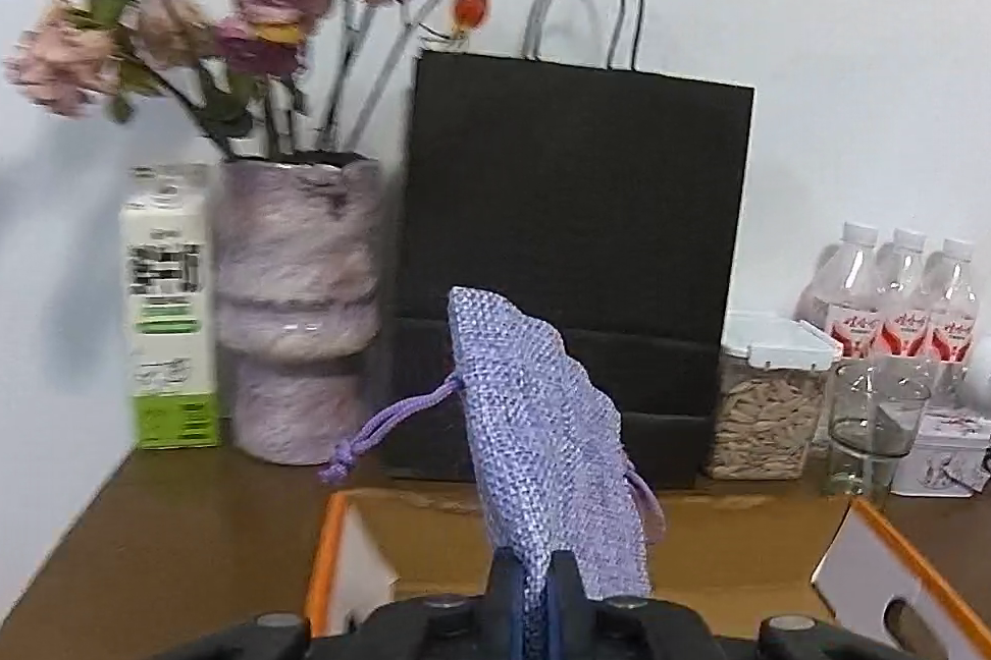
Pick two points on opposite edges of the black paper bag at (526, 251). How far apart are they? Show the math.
Real span ≈ 25.5 cm
Edges: (395, 235), (731, 277)
Apparent span = sqrt((731 - 395)^2 + (277 - 235)^2) = 339 px
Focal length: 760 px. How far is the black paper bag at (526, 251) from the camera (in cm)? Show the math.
Distance from the camera = focal length * real span / apparent span = 760 * 25.5 / 339 = 57.2 cm
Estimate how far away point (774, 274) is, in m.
0.70
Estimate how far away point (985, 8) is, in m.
0.61
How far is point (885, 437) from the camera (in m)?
0.62
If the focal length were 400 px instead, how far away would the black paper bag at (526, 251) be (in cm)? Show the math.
Distance from the camera = focal length * real span / apparent span = 400 * 25.5 / 339 = 30.1 cm
